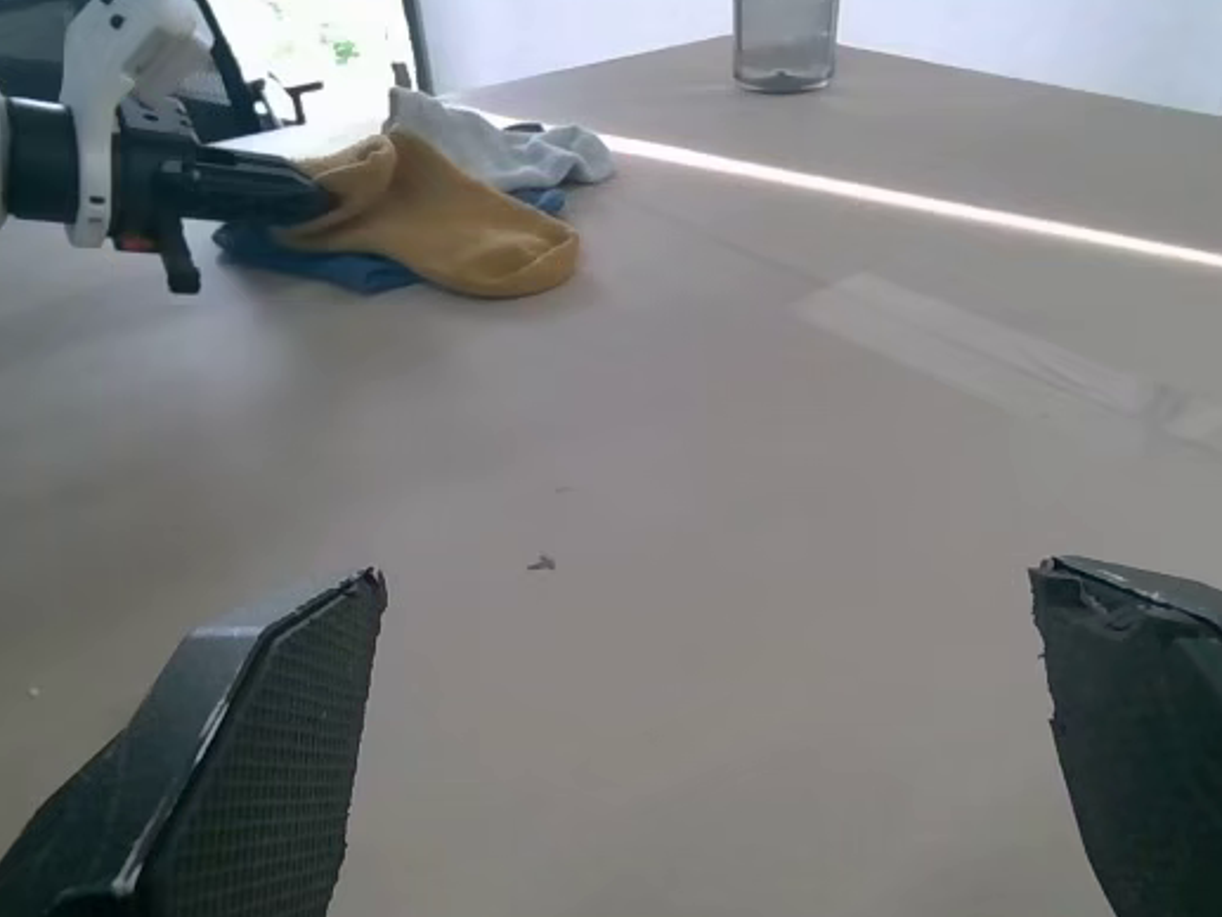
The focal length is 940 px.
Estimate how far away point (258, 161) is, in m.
0.453
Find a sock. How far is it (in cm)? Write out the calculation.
Location: (554, 157)
Endpoints: (386, 125), (612, 173)
Apparent span = √((612 − 386)² + (173 − 125)²) = 231 px
Physical span ≈ 14.1 cm
Depth = focal length × physical span / apparent span = 940 × 14.1 / 231 = 57.4 cm
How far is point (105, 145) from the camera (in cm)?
40.1
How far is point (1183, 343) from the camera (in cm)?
37.0
